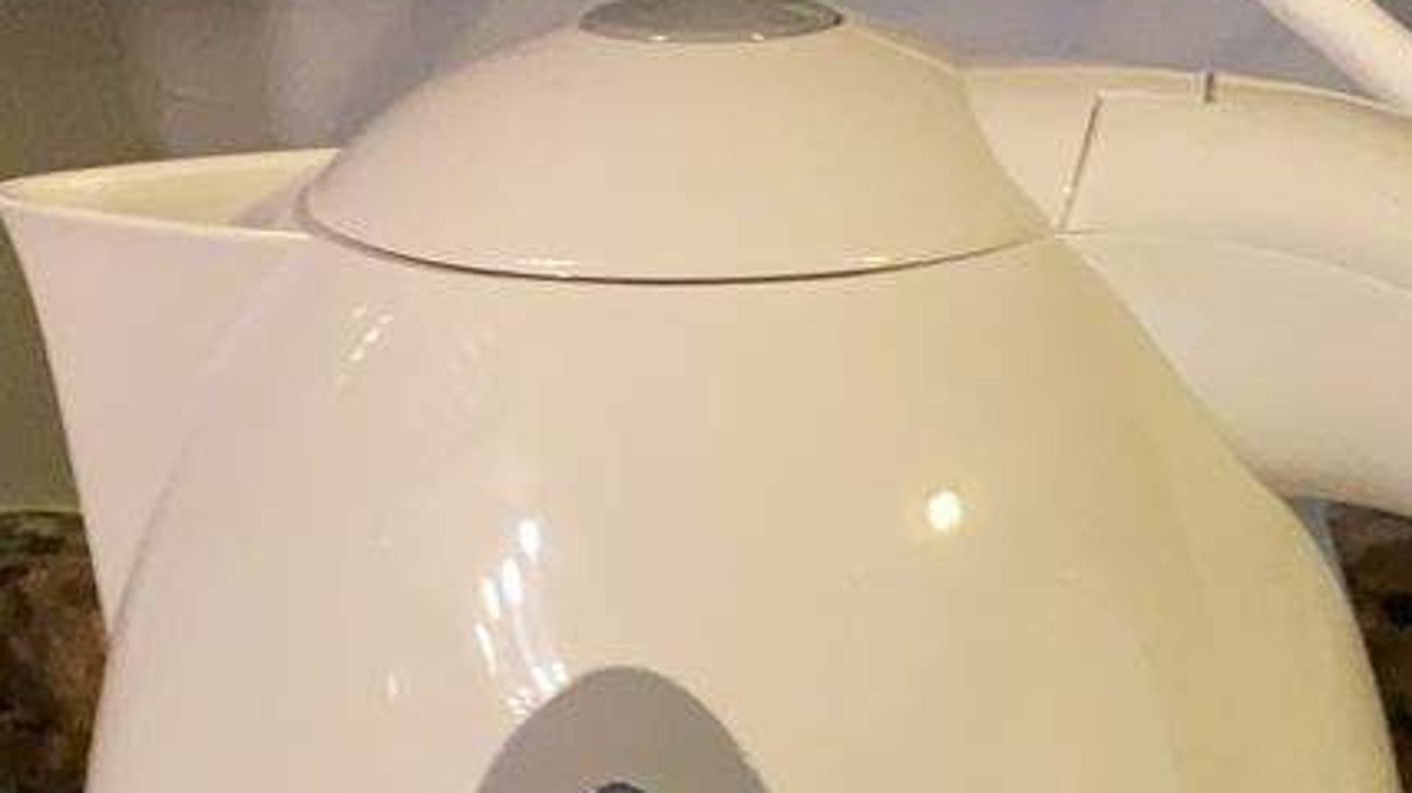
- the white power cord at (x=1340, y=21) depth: 58.5 centimetres.
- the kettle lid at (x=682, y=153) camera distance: 49.6 centimetres.
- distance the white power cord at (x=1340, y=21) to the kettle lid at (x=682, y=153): 11.9 centimetres.
